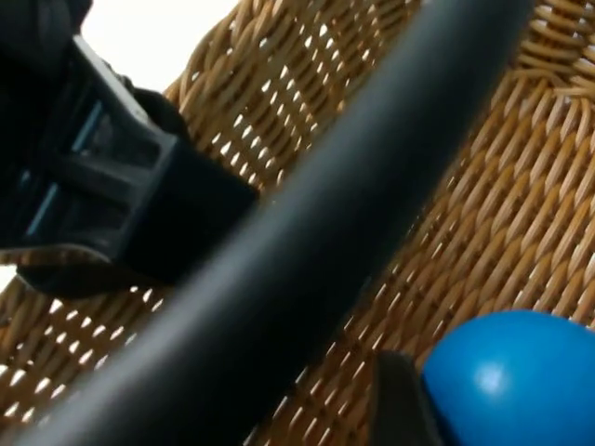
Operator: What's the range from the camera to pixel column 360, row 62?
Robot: 20.7 cm.
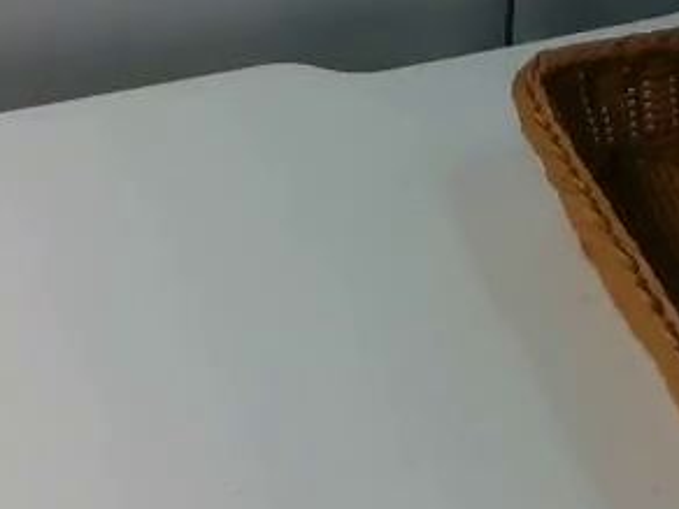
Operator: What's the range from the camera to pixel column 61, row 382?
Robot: 61.0 cm.
